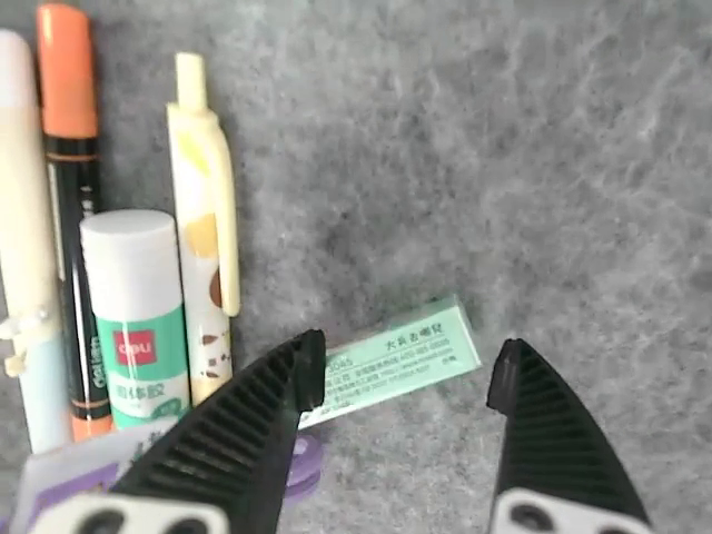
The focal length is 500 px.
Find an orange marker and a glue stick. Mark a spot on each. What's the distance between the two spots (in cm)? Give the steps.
Orange marker: pixel (68, 110), depth ~ 10.8 cm
Glue stick: pixel (134, 324), depth ~ 11.4 cm
Gap across the image ~ 4.8 cm
Depth gap = 11.4 - 10.8 = 0.6 cm
Straight-line distance = sqrt(gap across the image**2 + depth gap**2) = sqrt(4.8**2 + 0.6**2) = 4.8 cm
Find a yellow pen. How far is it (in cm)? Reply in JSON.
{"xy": [205, 223], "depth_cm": 11.4}
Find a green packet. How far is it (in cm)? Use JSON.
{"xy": [412, 344], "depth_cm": 12.9}
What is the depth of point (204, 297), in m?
0.121
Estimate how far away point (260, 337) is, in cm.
13.6
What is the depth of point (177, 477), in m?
0.081
